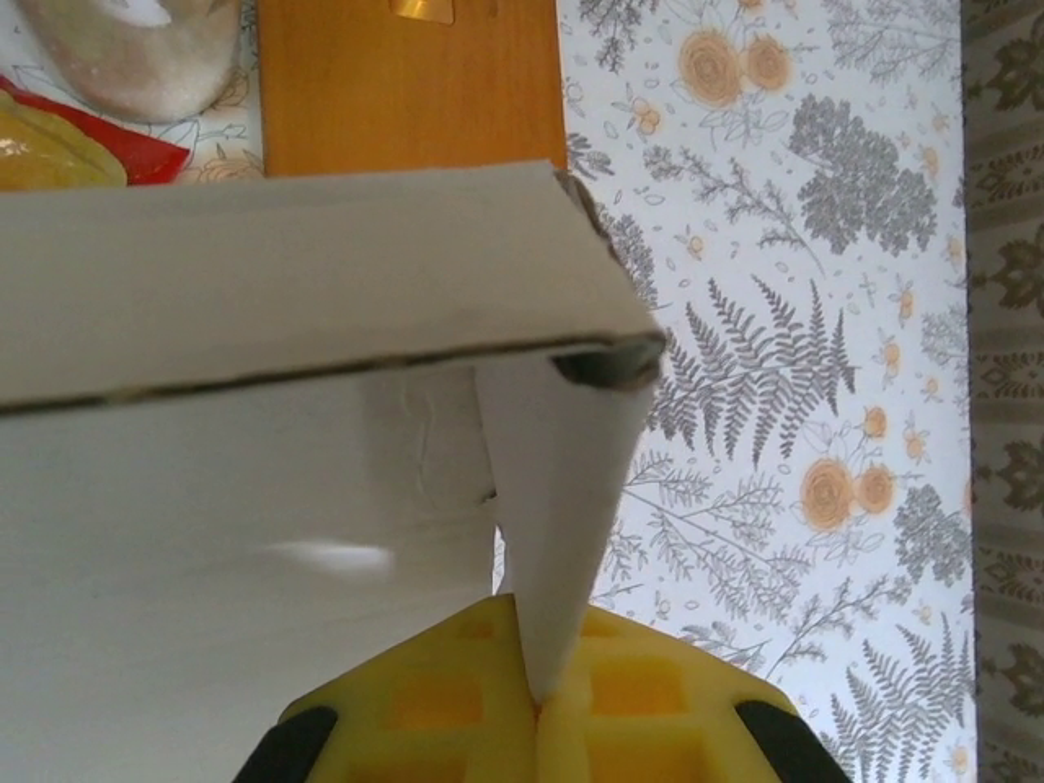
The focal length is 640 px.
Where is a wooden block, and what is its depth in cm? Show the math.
Position in the image: (371, 88)
Endpoints: (262, 88), (560, 79)
Size in the image = √((560 - 262)² + (88 - 79)²) = 298 px
Real size ≈ 12.0 cm
Depth = focal length · real size / size in the image = 640 · 12.0 / 298 = 25.8 cm
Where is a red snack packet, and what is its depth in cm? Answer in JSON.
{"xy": [154, 162], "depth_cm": 21.0}
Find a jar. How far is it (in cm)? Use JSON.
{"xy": [150, 61], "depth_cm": 18.7}
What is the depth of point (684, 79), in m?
0.321
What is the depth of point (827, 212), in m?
0.363
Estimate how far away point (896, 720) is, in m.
0.378
